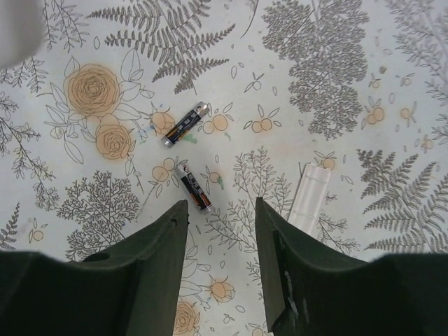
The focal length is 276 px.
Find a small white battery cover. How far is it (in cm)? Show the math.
Position in the image: (310, 198)
Edges: (296, 193), (323, 203)
Apparent span = √((323 − 296)² + (203 − 193)²) = 29 px
Physical span ≈ 2.4 cm
Depth = focal length × physical span / apparent span = 276 × 2.4 / 29 = 22.8 cm
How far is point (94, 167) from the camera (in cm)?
20.7
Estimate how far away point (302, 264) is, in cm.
6.4
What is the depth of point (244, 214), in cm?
21.8
